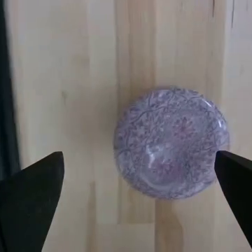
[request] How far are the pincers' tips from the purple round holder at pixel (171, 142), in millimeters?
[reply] 22
